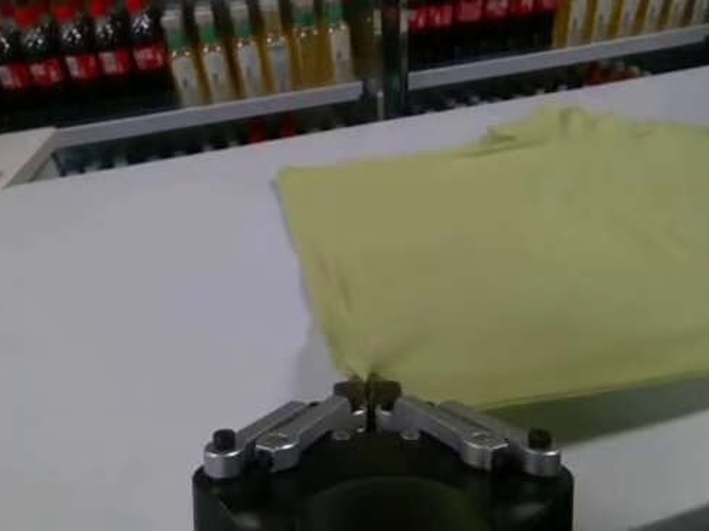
Roughly how far is pixel x=595, y=424 from pixel x=331, y=322 in the actual scene in metres? Round it. 0.17 metres.
Can you see whether pixel x=345, y=257 or pixel x=331, y=322 is farther from the camera? Pixel x=345, y=257.
What depth would a depth sensor at the camera report for pixel x=113, y=23 in metres? Round it. 0.97 metres.
